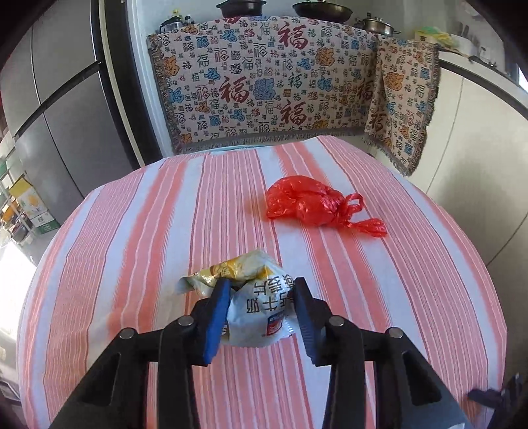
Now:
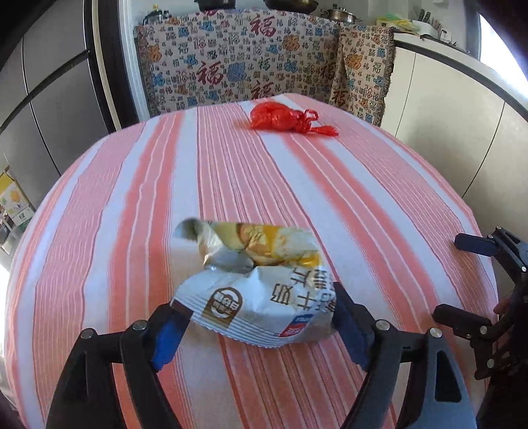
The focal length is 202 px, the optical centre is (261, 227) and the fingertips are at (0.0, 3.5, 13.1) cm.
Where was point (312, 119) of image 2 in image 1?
[354, 209]
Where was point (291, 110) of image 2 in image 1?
[326, 193]
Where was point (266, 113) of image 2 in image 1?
[290, 199]
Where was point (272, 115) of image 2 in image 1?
[298, 203]
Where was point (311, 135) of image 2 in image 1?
[348, 232]
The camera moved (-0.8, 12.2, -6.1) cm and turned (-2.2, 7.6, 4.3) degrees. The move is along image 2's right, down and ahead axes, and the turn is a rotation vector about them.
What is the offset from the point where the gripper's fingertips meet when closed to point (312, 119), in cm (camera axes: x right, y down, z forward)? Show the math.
In image 1: (354, 209)
Lens distortion: too large to triangulate
Estimated depth ≈ 24.7 cm
Right of the camera ≈ 7.1 cm
Down from the camera ≈ -15.2 cm
Offset = (right, down, depth) - fingertips = (7.1, -15.2, 24.7) - (0.0, 3.5, 13.1) = (7.1, -18.7, 11.6) cm
Between the fingers? no
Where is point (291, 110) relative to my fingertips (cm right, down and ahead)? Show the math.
In image 1: (326, 193)
Lens distortion: too large to triangulate
Estimated depth ≈ 24.4 cm
Right of the camera ≈ 4.2 cm
Down from the camera ≈ -16.4 cm
Offset = (right, down, depth) - fingertips = (4.2, -16.4, 24.4) - (0.0, 3.5, 13.1) = (4.2, -19.9, 11.3) cm
Between the fingers? no
